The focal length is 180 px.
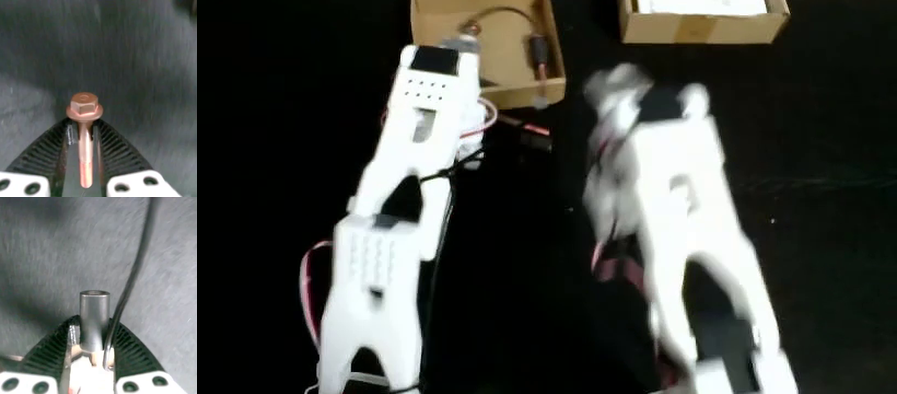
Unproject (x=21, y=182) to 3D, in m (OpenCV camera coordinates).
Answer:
(-0.030, 0.032, 0.072)

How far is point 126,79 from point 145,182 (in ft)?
0.240

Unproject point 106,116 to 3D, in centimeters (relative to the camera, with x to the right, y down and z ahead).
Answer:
(0.7, 1.4, 15.2)

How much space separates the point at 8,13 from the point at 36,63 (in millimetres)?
33

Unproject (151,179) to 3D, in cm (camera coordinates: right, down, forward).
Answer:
(2.2, 3.4, 7.8)

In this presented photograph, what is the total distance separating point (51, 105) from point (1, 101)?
38 mm

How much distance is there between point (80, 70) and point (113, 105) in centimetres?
3.9

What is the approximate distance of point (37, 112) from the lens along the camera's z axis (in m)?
0.151

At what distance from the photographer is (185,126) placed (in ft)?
0.513

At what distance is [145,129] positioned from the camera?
0.160m

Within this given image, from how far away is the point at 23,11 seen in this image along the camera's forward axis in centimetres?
10.8

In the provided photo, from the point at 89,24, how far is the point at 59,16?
0.018 meters

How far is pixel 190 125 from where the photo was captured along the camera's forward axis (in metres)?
0.155

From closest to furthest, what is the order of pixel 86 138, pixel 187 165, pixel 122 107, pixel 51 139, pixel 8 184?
1. pixel 8 184
2. pixel 51 139
3. pixel 86 138
4. pixel 122 107
5. pixel 187 165

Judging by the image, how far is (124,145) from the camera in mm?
100

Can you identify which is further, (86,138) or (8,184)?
(86,138)

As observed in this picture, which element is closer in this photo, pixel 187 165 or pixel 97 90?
pixel 97 90

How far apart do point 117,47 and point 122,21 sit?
0.052 feet

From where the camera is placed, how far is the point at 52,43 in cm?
11.9

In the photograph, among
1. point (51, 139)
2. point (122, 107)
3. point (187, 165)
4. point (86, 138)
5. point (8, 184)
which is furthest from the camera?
point (187, 165)

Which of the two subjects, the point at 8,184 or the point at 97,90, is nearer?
the point at 8,184

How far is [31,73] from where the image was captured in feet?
0.430

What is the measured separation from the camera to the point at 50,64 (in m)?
0.127
